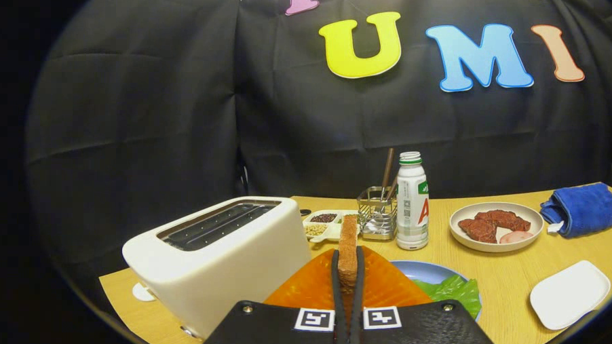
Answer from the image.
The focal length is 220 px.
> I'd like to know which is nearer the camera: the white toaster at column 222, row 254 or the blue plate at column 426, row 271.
white toaster
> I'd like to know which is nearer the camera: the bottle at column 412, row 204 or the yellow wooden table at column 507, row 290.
yellow wooden table
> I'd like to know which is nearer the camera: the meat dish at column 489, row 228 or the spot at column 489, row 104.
meat dish at column 489, row 228
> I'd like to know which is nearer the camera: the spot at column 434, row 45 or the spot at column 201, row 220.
spot at column 201, row 220
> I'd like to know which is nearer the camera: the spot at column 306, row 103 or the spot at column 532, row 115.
spot at column 532, row 115
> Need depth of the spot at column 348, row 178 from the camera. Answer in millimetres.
784
